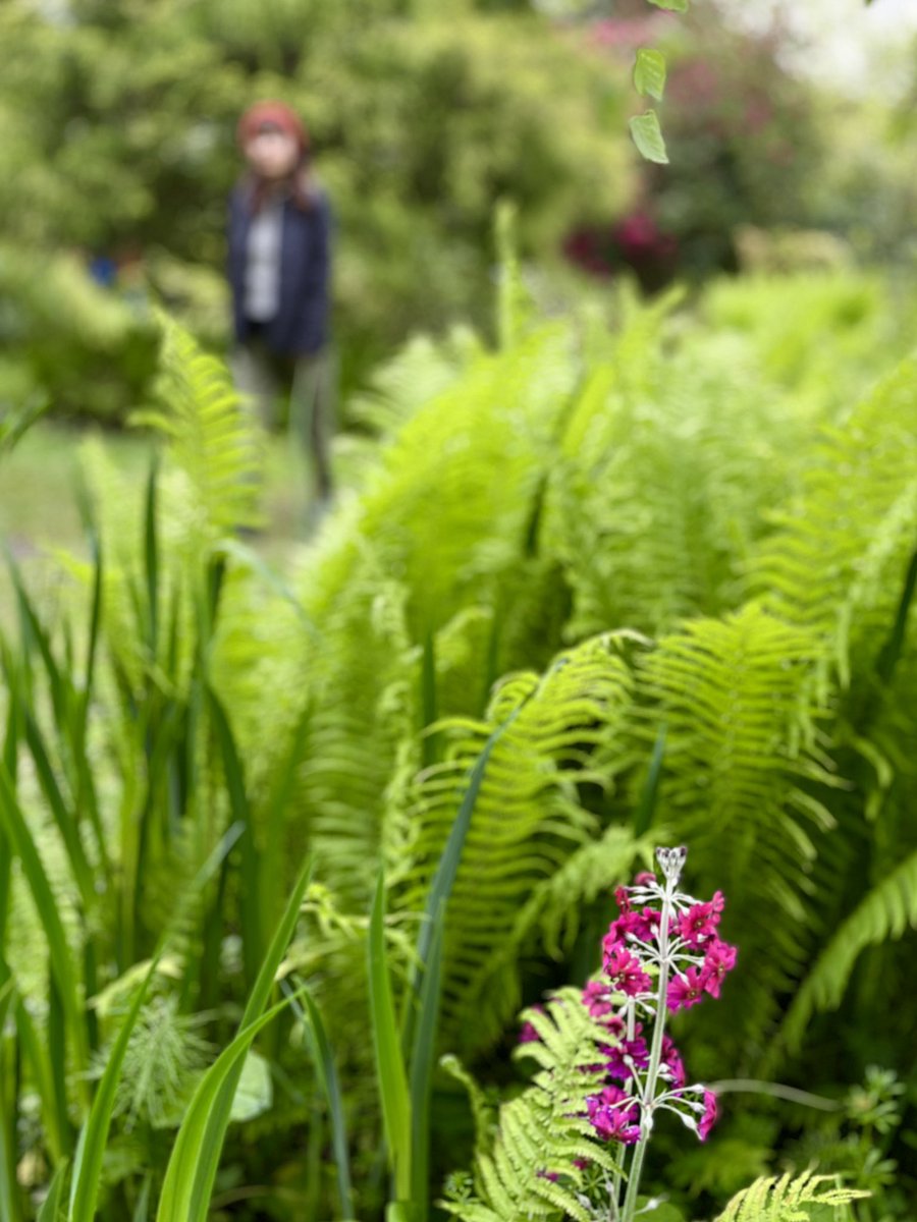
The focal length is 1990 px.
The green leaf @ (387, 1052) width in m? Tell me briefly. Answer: Somewhere near 0.02 m.
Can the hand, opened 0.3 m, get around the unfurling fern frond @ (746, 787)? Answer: Yes
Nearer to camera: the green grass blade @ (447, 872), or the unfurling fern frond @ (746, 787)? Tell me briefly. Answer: That would be the green grass blade.
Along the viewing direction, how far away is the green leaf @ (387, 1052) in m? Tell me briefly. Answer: Roughly 1.64 m.
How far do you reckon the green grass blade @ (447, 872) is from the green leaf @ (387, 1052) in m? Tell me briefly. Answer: Around 0.17 m, point to point.
